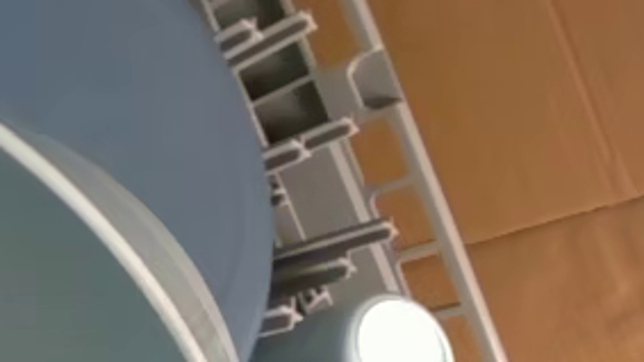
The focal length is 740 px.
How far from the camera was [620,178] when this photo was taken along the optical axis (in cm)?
47.5

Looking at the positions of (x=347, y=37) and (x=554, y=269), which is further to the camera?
(x=554, y=269)

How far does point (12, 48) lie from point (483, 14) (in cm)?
35.3

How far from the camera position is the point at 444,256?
41.2 centimetres

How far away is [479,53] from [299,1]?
0.131m

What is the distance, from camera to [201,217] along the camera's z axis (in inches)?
8.76

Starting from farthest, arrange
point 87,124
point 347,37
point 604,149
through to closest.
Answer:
point 604,149 → point 347,37 → point 87,124

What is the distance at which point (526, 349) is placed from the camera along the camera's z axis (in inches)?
20.90

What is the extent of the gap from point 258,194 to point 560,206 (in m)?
0.303

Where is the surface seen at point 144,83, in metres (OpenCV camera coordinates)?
(-0.053, -0.029, 0.217)

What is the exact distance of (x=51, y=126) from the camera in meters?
0.186

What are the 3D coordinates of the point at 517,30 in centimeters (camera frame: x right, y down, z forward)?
(11.8, -9.0, 47.5)

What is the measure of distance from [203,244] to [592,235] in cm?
34.2

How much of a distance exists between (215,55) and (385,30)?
27.8cm

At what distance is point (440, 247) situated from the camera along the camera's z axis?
1.359ft

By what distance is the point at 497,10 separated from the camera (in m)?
0.477

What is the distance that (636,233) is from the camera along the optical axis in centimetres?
48.0

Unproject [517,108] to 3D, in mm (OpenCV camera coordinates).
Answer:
(122, -45, 488)

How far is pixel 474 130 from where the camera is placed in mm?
504

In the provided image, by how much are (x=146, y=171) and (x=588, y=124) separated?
340 mm

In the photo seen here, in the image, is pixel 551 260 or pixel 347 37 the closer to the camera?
pixel 347 37

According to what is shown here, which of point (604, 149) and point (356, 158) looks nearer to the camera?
point (356, 158)

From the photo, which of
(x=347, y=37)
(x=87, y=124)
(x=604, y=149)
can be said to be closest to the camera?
(x=87, y=124)
